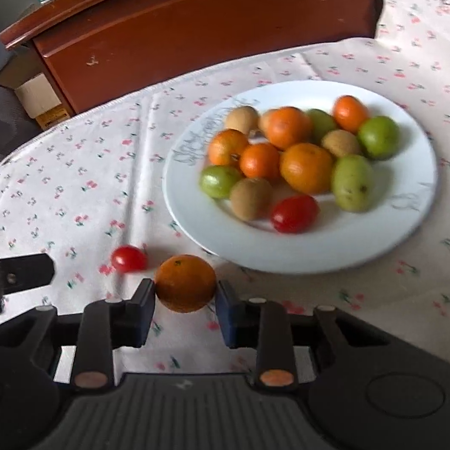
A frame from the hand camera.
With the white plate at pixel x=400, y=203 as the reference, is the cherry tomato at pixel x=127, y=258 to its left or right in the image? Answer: left
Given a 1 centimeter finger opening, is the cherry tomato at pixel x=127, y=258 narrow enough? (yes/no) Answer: no
